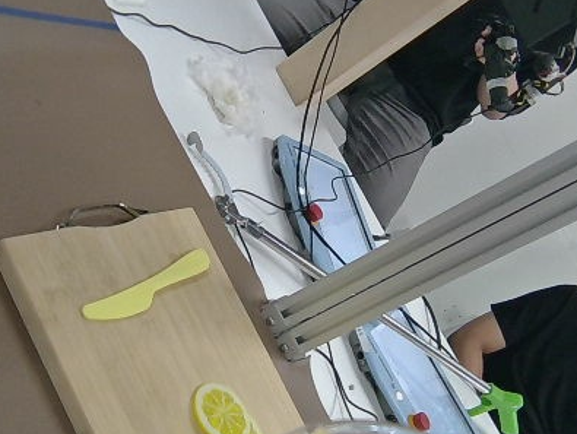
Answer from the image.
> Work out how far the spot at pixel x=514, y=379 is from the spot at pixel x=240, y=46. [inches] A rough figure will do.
Somewhere around 40in.
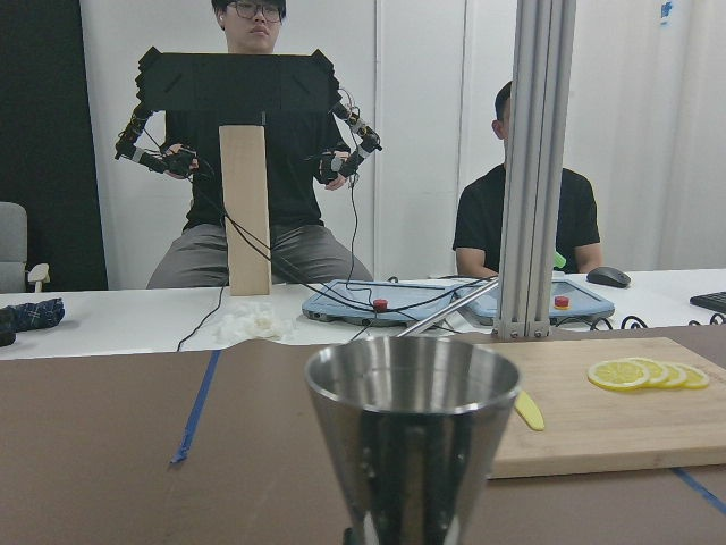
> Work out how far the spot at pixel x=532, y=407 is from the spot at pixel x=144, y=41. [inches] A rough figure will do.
Somewhere around 93in.
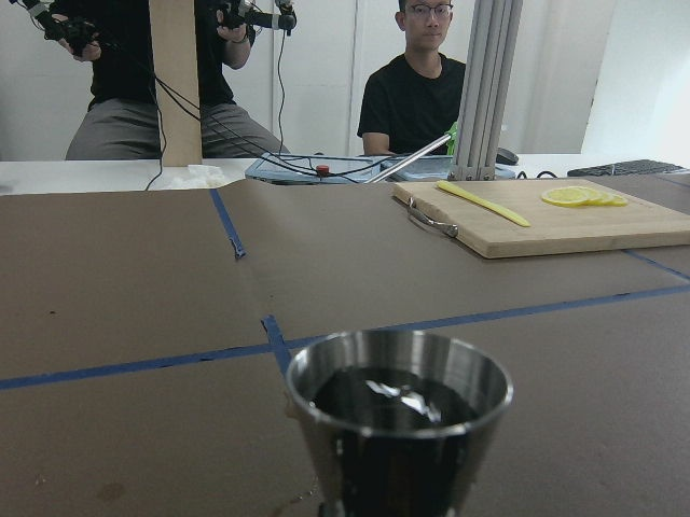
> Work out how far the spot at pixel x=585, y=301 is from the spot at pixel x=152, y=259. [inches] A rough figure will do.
Somewhere around 15in.
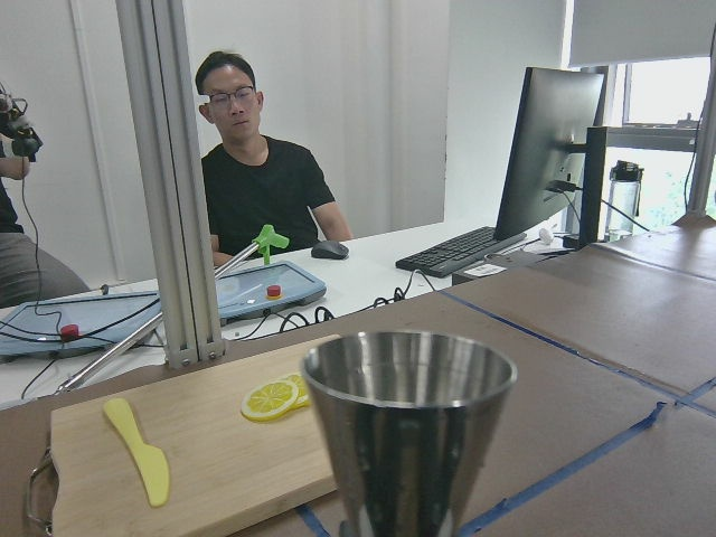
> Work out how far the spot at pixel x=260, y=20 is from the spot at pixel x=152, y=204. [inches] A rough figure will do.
Somewhere around 88in.
